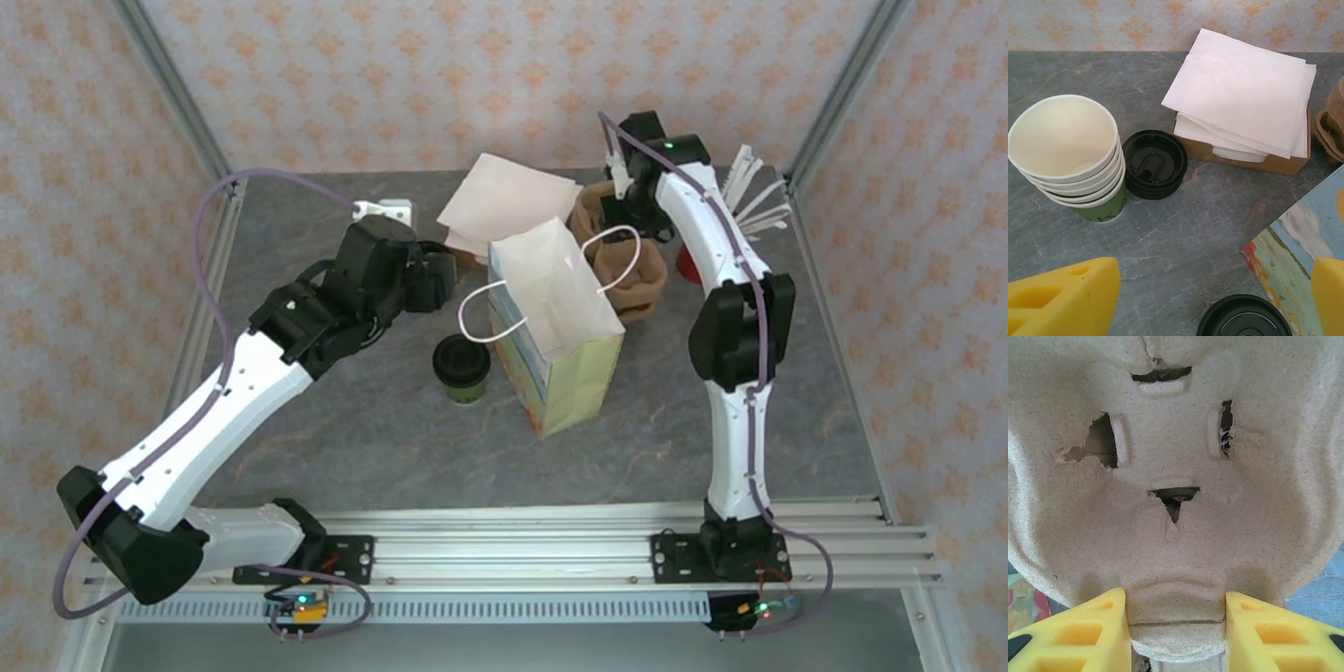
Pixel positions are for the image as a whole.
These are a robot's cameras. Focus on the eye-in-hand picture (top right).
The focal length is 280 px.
how far the takeout coffee seen at x=1243, y=323 from gripper fingers
1) 0.36m
2) 0.17m
2
